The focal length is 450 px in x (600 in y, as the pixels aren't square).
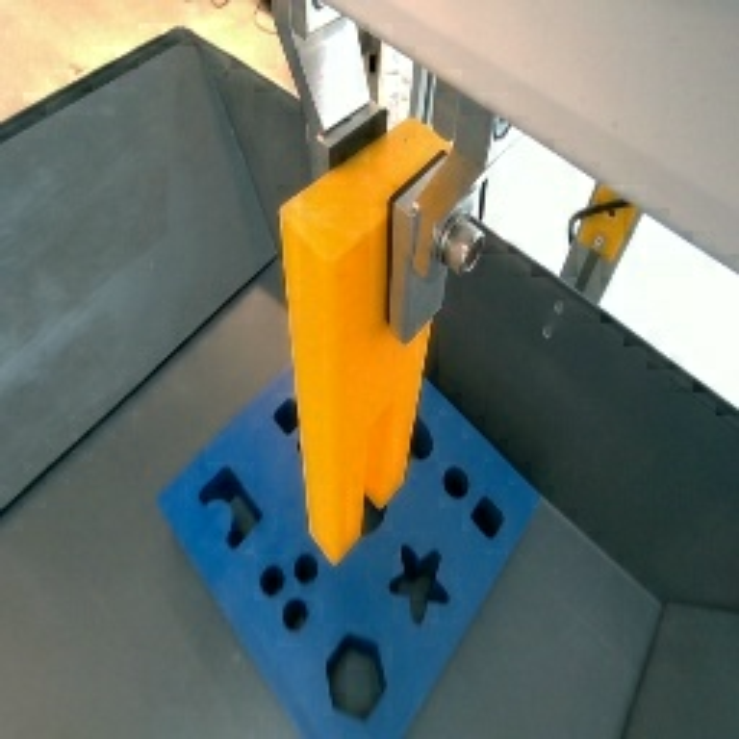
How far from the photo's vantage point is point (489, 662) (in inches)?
14.52

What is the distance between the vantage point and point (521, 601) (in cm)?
39.1

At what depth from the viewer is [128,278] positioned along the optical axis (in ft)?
1.521

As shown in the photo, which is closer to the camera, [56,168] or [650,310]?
[56,168]

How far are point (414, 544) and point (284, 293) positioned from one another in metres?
0.280

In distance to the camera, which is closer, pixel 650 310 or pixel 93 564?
pixel 93 564

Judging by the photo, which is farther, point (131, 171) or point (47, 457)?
point (131, 171)

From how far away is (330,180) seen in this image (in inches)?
5.19

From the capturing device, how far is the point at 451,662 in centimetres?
36.8

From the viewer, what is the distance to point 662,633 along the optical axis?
0.375 meters

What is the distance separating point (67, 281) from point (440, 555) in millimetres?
397

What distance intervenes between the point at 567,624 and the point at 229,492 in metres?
0.308

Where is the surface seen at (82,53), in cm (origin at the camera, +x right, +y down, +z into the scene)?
(-119.0, -101.3, 190.4)

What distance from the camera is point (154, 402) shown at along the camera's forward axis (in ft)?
1.524

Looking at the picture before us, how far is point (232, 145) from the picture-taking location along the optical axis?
1.728 ft

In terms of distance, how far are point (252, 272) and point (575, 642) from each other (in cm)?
43.5

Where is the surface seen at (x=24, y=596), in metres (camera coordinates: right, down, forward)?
(-0.286, 0.144, 0.379)

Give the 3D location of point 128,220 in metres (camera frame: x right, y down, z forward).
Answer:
(-0.242, -0.116, 0.465)

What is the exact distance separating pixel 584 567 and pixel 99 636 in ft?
1.381

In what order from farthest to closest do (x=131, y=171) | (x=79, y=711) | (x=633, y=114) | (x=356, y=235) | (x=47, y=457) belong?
(x=131, y=171) → (x=47, y=457) → (x=79, y=711) → (x=356, y=235) → (x=633, y=114)

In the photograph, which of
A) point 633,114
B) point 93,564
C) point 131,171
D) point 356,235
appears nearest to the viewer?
point 633,114

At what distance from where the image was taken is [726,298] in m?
0.497

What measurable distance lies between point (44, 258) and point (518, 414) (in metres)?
0.462
